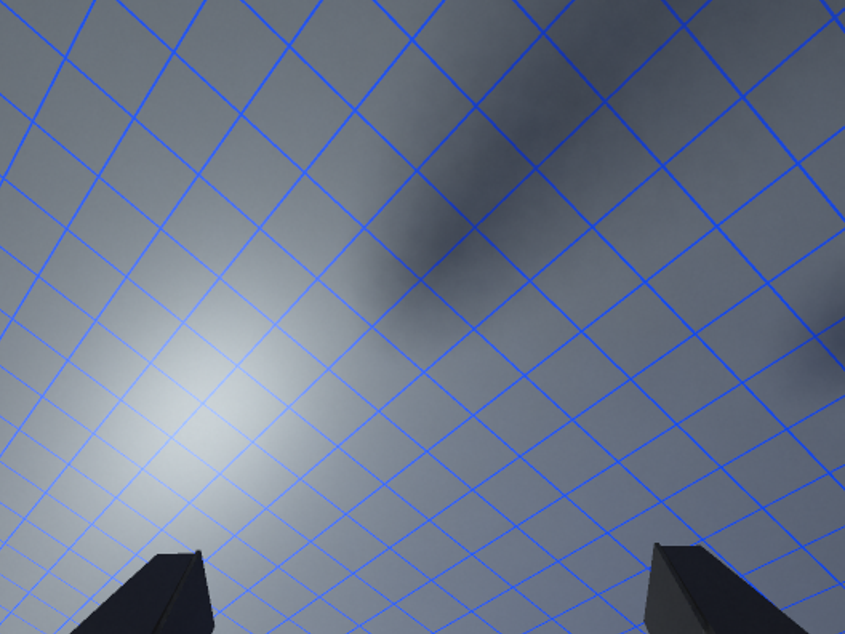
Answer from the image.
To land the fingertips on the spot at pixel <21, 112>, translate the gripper 0.073 metres to the left, 0.070 metres up and 0.040 metres forward.
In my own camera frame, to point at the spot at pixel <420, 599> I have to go down.
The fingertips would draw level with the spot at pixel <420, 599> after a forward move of 0.047 metres.
